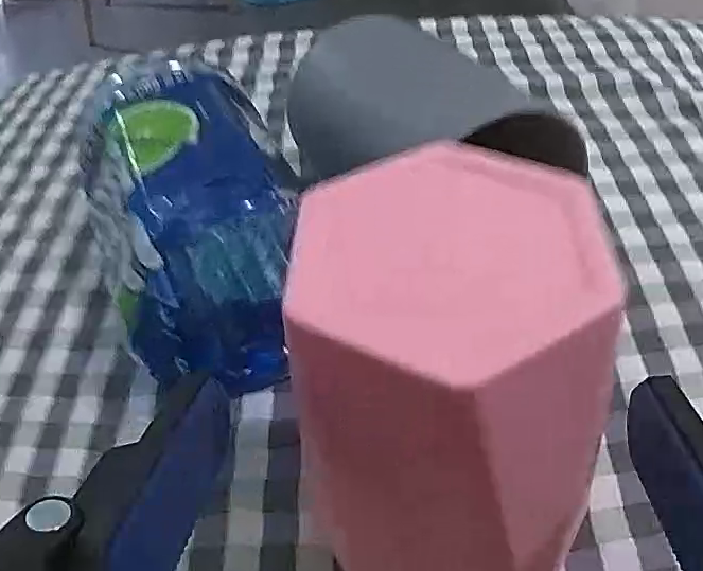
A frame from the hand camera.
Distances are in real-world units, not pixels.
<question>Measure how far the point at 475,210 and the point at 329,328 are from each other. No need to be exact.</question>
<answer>approximately 1 in</answer>
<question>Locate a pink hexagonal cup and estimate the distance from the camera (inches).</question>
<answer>451,390, 3 in</answer>
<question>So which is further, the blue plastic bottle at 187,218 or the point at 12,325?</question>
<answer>the point at 12,325</answer>
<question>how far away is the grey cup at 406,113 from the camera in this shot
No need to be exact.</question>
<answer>approximately 7 in</answer>
